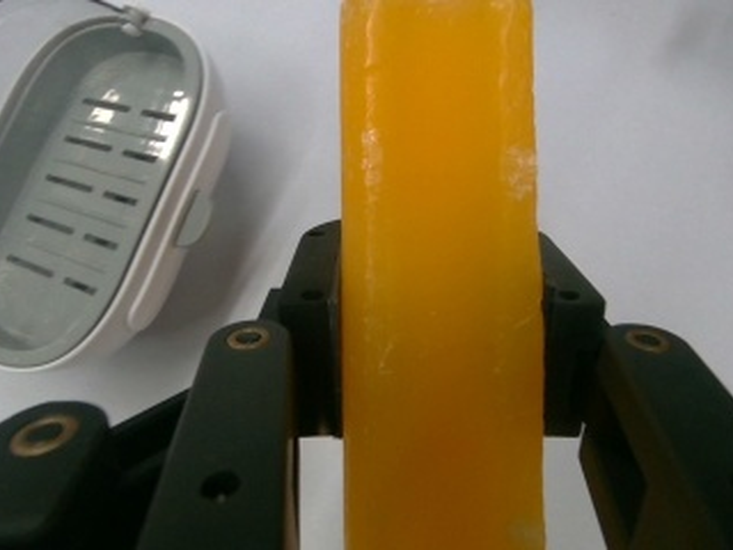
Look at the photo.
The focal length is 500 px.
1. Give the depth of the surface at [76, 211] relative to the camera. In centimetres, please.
Approximately 18.4 cm.
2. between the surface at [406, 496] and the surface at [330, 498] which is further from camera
The surface at [330, 498].
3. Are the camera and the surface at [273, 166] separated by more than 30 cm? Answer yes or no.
No.
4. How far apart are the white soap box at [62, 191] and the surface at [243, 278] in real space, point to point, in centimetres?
Approximately 7.3 cm.
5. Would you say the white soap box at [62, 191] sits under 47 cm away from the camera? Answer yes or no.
Yes.
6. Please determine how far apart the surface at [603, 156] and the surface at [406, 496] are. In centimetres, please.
Approximately 18.3 cm.
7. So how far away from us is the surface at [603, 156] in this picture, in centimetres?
Approximately 20.7 cm.
